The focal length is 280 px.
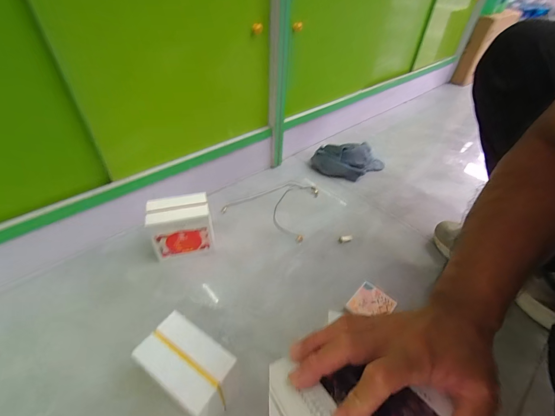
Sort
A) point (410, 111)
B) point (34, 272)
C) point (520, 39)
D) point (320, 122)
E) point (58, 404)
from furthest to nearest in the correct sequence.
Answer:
point (410, 111) > point (320, 122) > point (34, 272) > point (520, 39) > point (58, 404)

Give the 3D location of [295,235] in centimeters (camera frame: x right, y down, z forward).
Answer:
(4.2, 6.3, 63.3)

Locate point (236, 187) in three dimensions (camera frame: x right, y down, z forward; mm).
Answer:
(-111, -56, 746)

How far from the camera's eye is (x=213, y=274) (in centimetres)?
54.4

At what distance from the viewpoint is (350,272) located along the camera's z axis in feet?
1.855

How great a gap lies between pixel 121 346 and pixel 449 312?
0.466m

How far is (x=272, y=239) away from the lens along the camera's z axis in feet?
2.056

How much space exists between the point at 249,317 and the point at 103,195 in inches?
13.91

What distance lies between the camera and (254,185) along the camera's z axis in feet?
2.493

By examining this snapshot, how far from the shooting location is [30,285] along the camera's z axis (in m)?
0.505

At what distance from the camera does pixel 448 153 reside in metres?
0.919

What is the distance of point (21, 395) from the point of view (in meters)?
0.388

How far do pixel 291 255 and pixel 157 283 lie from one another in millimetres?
269

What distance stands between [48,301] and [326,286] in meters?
0.504

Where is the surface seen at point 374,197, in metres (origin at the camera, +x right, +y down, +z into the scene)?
(0.259, -0.029, 0.735)

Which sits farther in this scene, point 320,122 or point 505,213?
point 320,122

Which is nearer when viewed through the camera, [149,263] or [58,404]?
[58,404]

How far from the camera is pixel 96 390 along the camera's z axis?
0.401 meters

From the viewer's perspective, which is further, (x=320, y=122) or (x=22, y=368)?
(x=320, y=122)

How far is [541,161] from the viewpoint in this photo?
0.284 meters

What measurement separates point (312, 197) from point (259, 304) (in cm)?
32.6

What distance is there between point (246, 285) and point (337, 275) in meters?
0.184

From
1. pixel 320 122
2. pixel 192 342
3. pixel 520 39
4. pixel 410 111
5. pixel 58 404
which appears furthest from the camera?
pixel 410 111
